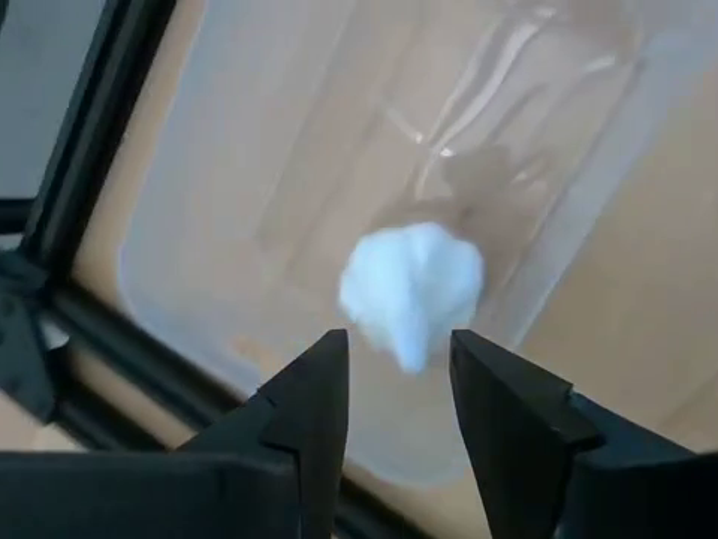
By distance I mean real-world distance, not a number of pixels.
The segment joining the spot at pixel (x=459, y=83) and the spot at pixel (x=72, y=246) has a length of 22.1 centimeters.
The z-distance from the camera to the spot at pixel (x=18, y=142) is 130.9 centimeters.
Between the spot at pixel (x=459, y=83) and the spot at pixel (x=267, y=342), the one that comes first in depth is the spot at pixel (x=459, y=83).
The image puts the spot at pixel (x=72, y=246) at a depth of 26.7 centimeters.
The spot at pixel (x=597, y=360) has a depth from the camera of 21.1 centimeters.
From the spot at pixel (x=267, y=342) to the spot at pixel (x=626, y=370) it is 17.0 centimeters.
